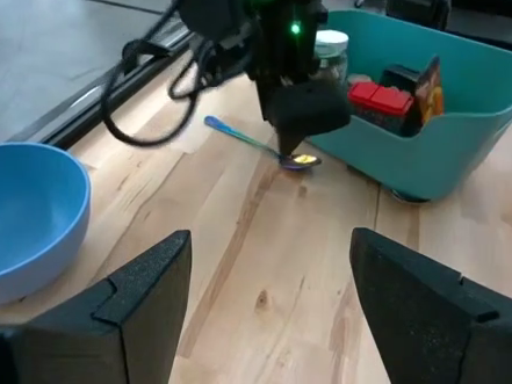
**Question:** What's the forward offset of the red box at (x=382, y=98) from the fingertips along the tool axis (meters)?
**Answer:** about 0.318 meters

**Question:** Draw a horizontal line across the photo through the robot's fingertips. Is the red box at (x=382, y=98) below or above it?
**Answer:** above

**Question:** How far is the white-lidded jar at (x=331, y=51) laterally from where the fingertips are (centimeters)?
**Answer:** right: 10.0 centimeters

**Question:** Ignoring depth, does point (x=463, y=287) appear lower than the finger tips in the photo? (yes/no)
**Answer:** yes

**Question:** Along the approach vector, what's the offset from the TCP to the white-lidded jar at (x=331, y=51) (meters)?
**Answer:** about 0.383 meters

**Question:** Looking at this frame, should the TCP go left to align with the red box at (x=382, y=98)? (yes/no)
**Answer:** no

